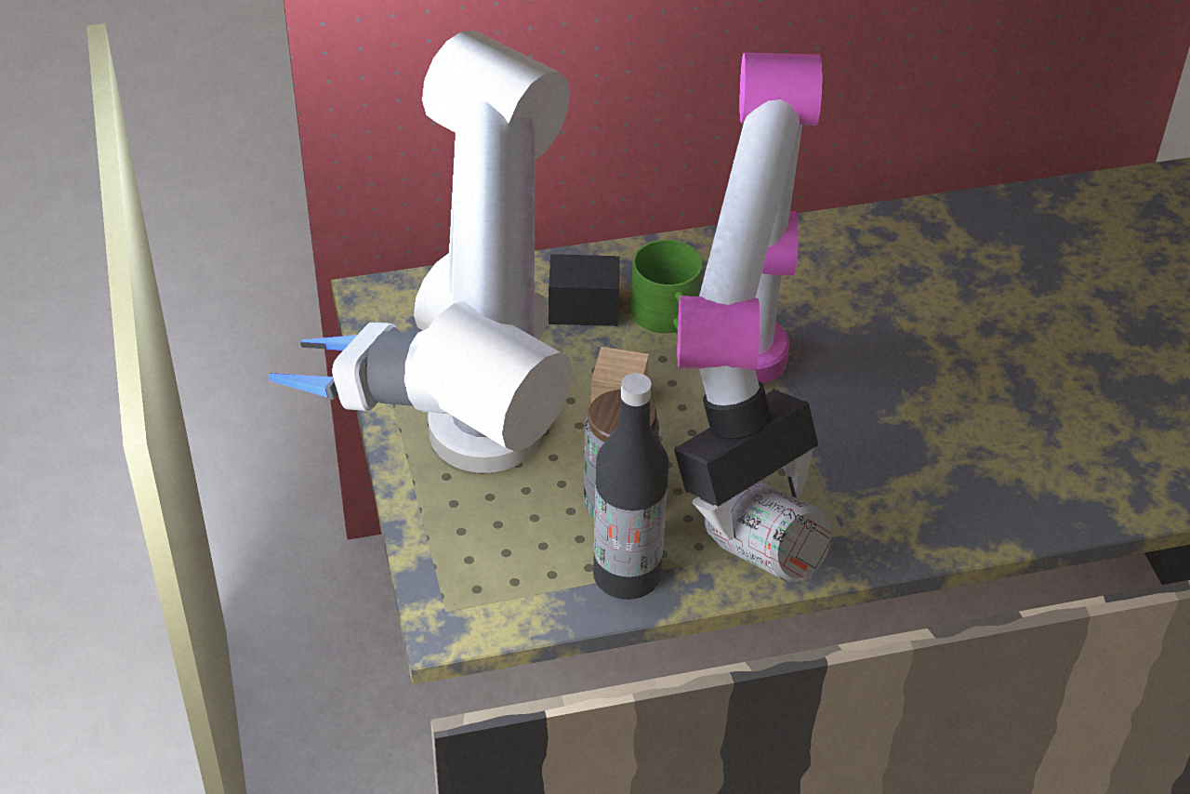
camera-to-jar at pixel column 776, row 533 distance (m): 2.0
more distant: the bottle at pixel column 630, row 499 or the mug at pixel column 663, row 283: mug
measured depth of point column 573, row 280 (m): 2.4
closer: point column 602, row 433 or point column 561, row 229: point column 602, row 433
